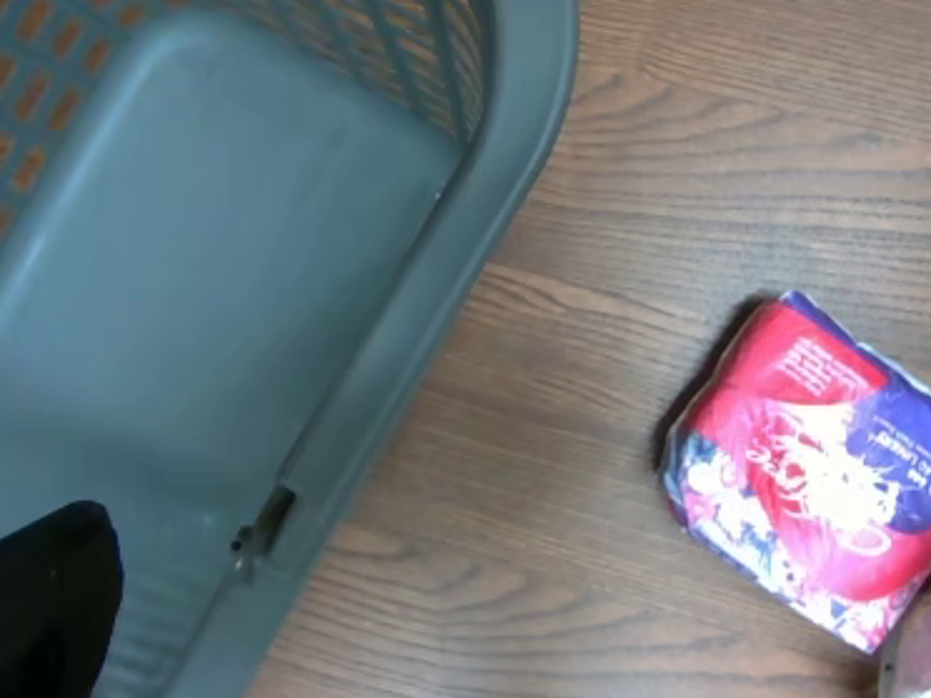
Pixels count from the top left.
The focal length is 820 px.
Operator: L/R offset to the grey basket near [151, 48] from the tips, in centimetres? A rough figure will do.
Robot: Looks like 21 cm left.
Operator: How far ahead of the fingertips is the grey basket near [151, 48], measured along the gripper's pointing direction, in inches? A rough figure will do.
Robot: Looks like 15 in.
